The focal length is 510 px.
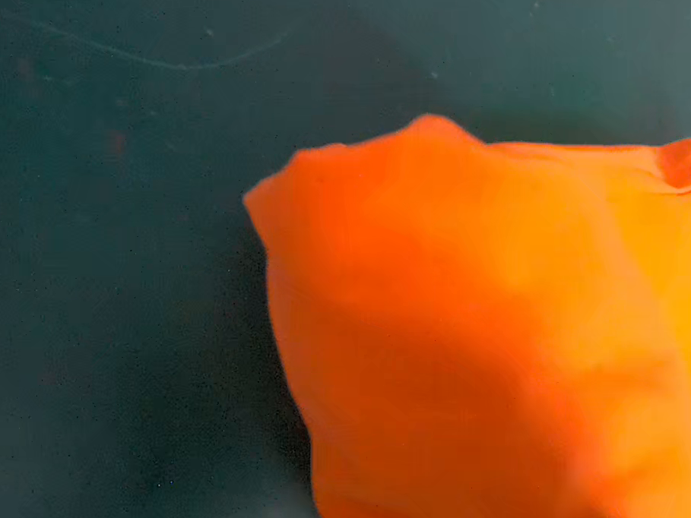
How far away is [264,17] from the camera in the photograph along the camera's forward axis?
0.462ft

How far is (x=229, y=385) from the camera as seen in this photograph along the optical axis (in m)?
0.12

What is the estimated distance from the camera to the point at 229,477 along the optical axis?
12.2cm

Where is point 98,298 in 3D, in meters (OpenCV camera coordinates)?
(-0.052, 0.009, 0.120)

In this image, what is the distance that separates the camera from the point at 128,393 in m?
0.12

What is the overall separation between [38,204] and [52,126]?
0.053 feet

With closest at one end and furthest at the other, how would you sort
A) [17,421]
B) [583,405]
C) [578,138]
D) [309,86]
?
[583,405] → [17,421] → [309,86] → [578,138]

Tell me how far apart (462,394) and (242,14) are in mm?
105

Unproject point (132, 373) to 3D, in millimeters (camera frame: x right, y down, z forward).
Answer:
(-46, 24, 120)

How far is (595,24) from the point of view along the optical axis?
0.583ft

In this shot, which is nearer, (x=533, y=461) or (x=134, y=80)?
(x=533, y=461)

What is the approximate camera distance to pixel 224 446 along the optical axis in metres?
0.12

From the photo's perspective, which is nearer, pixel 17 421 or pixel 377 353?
pixel 377 353

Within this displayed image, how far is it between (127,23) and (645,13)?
6.94 inches

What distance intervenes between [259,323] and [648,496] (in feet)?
0.30

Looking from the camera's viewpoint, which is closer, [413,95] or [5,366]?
[5,366]

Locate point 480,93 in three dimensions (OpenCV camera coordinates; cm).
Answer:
(4.3, -4.8, 15.8)

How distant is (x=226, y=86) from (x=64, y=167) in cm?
3.9

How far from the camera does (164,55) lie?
13.2 centimetres

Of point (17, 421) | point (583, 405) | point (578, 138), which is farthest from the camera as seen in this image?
point (578, 138)

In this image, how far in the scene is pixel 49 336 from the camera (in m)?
0.12

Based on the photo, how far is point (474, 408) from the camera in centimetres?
8.6
